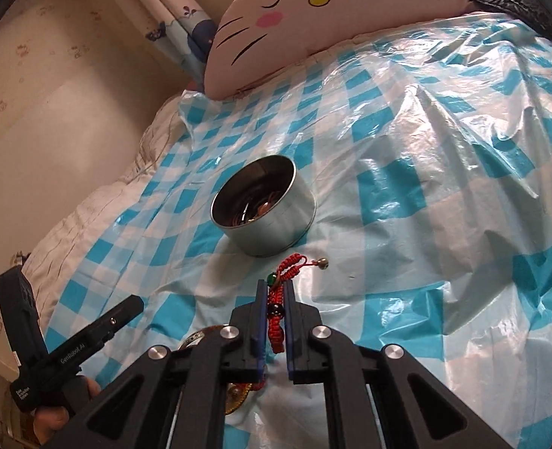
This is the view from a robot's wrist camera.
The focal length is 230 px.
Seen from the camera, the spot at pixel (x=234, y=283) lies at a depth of 212 mm.
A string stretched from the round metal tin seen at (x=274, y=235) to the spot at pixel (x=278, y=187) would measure 71 mm.
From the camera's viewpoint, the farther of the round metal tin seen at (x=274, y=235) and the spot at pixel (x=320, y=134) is the spot at pixel (x=320, y=134).
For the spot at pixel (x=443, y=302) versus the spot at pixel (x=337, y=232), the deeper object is the spot at pixel (x=337, y=232).
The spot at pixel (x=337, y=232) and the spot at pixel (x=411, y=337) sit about 105 mm from each other.
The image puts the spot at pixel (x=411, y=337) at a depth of 104 mm.
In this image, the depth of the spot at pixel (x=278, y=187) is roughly 255 mm.
